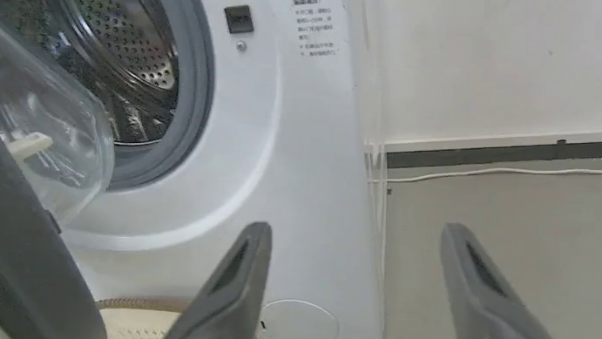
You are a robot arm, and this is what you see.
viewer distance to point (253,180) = 46 centimetres
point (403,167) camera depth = 102 centimetres
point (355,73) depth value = 37 centimetres
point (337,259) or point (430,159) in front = Point (337,259)
